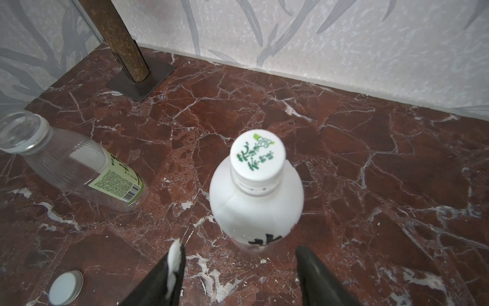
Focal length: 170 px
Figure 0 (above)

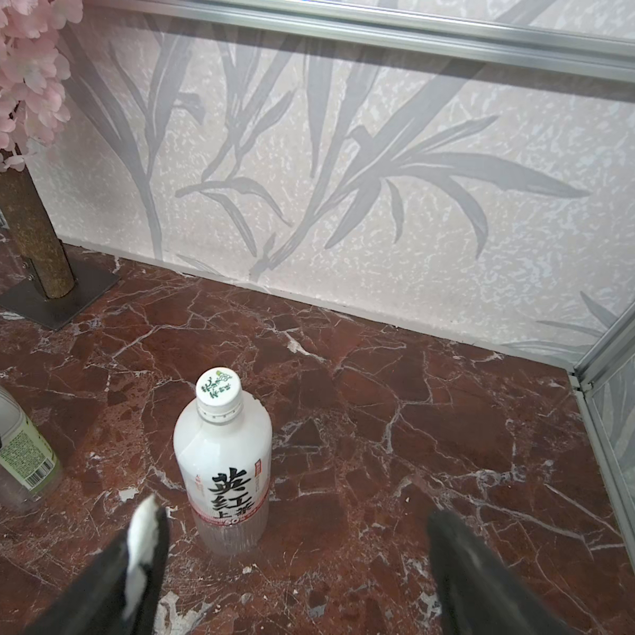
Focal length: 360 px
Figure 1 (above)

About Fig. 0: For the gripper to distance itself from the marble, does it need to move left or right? left
